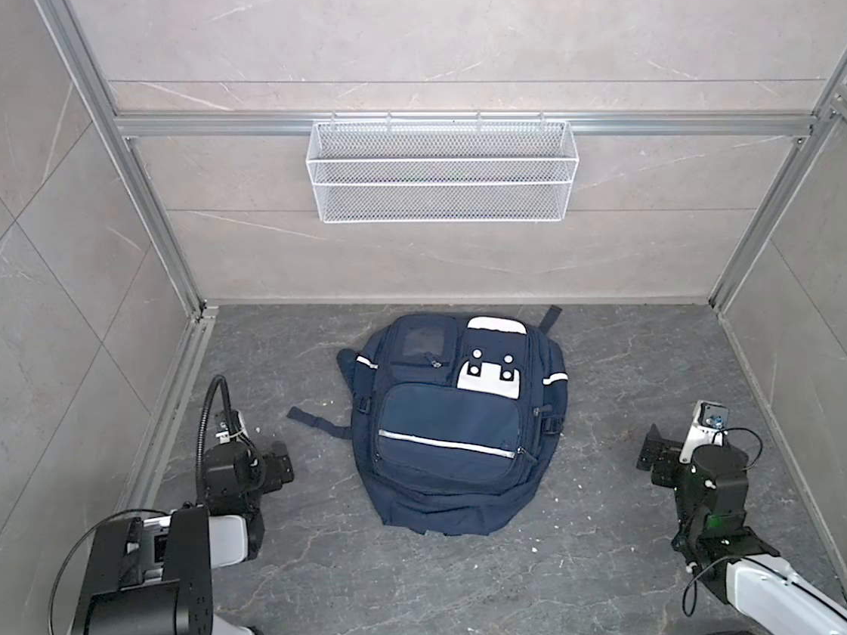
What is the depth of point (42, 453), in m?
0.80
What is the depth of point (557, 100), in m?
0.92
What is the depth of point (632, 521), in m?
0.92
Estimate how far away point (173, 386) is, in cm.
114.9
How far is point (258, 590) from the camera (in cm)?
84.7
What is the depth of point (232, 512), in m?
0.74
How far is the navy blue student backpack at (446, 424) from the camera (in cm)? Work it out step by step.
Actual size ≈ 43.6 cm
Opposite edges: (327, 432), (565, 415)
Size in pixels = √((565 − 327)² + (432 − 415)²) = 239 px
Focal length ≈ 550 px
Distance from the camera = focal length × actual size / size in pixels = 550 × 43.6 / 239 = 100.3 cm
